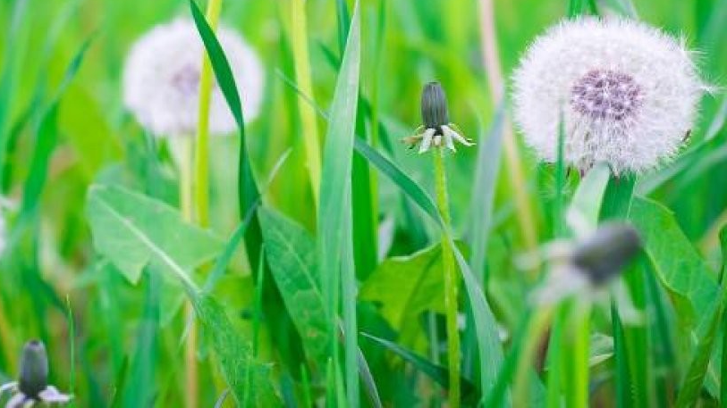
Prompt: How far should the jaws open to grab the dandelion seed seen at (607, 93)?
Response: Approximately 4.2 centimeters

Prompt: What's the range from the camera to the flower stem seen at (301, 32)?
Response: Approximately 43.6 centimeters

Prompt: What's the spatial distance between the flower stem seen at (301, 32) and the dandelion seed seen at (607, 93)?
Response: Approximately 7.4 centimeters

